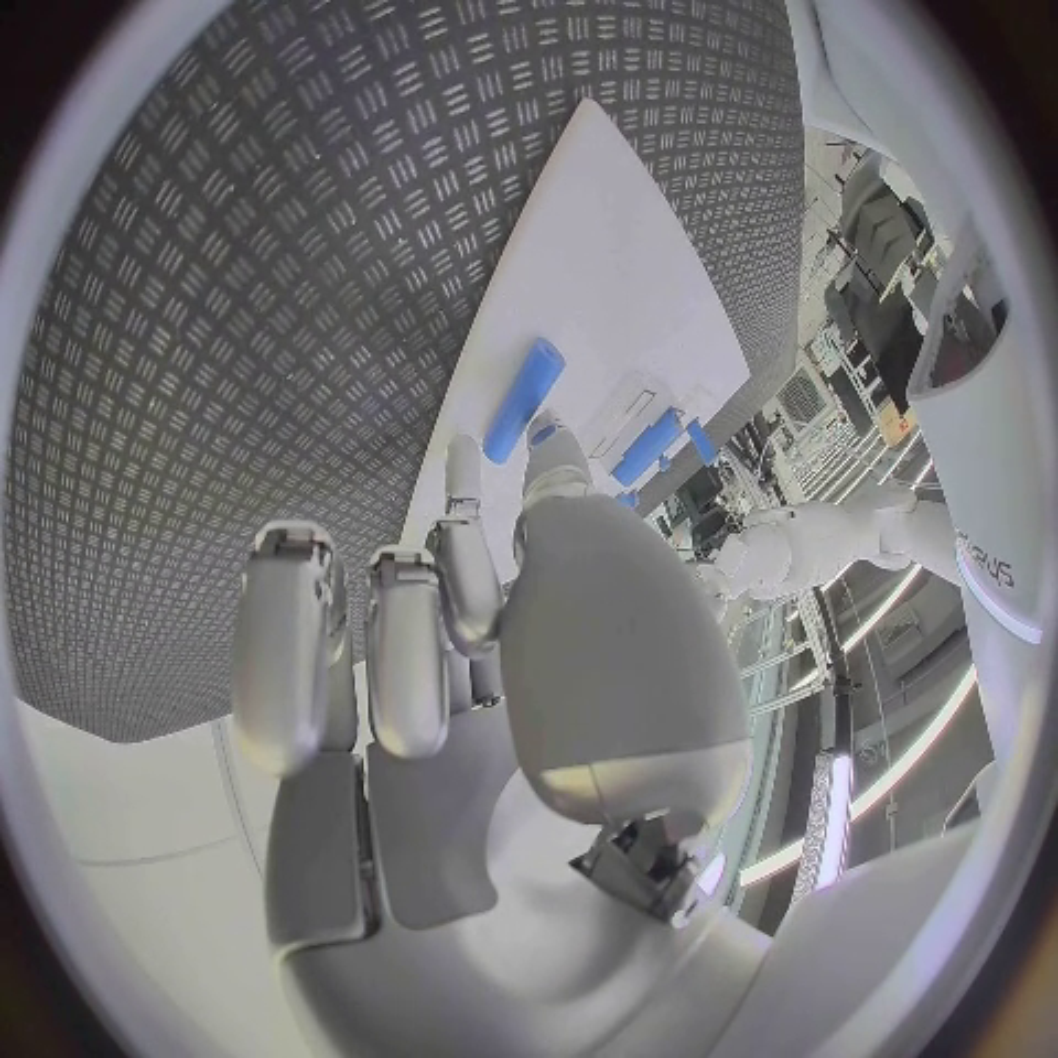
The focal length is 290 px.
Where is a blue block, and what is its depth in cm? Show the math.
Position in the image: (541, 364)
Edges: (488, 456), (554, 347)
Apparent size = √((554 - 488)² + (456 - 347)²) = 127 px
Physical size ≈ 4.8 cm
Distance from the camera = focal length · physical size / apparent size = 290 · 4.8 / 127 = 11.0 cm
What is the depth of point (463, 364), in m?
0.103
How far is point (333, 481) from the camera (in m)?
0.114
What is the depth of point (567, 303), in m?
0.102
